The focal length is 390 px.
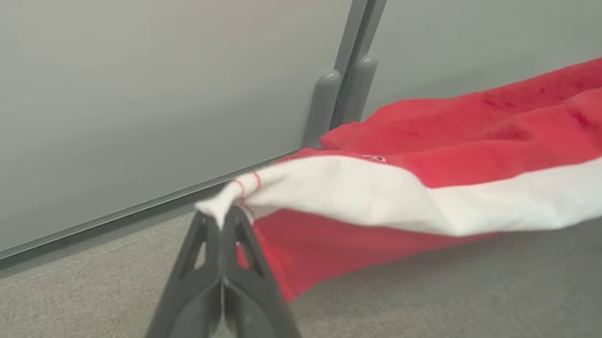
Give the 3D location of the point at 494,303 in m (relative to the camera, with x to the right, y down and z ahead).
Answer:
(0.119, 0.084, 0.265)

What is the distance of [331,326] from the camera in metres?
0.234

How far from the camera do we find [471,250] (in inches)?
11.40

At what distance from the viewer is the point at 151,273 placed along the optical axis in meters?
0.235

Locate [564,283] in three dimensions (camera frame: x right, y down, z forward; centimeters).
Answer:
(17.2, 7.6, 28.7)

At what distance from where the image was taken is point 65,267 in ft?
0.745

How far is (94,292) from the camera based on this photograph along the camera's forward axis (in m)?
0.219

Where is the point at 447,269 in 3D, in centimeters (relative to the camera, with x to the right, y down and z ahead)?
(9.5, 6.6, 27.6)

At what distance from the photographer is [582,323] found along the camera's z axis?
0.269 metres

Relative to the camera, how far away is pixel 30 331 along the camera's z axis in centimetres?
19.6

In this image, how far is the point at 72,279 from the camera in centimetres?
22.2

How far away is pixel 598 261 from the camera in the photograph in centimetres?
30.6
